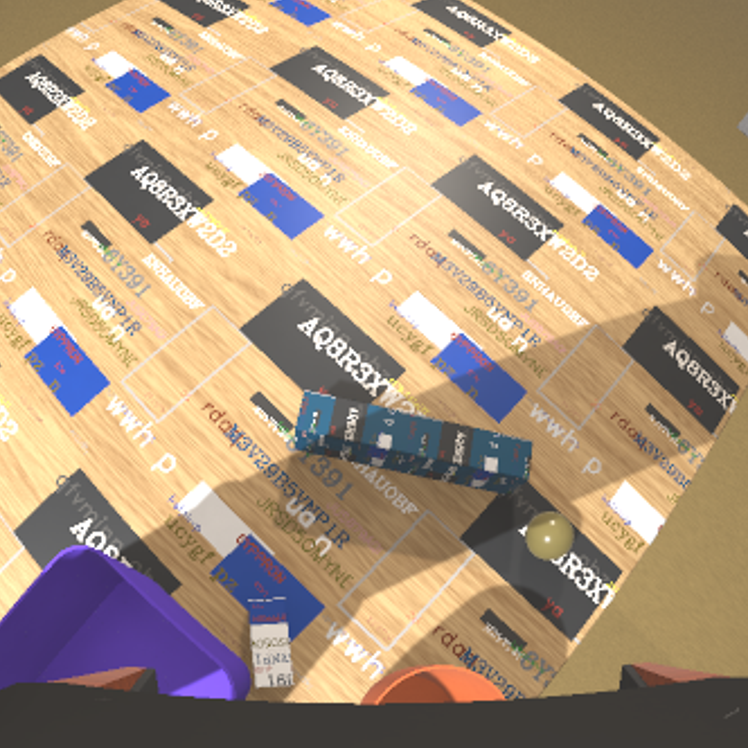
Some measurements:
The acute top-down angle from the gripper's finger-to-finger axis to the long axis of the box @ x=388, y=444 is 10°.
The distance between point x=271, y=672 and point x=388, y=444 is 18.9 cm.
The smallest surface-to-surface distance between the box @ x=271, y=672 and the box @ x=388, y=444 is 12.0 cm.
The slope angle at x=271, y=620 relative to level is 0°.
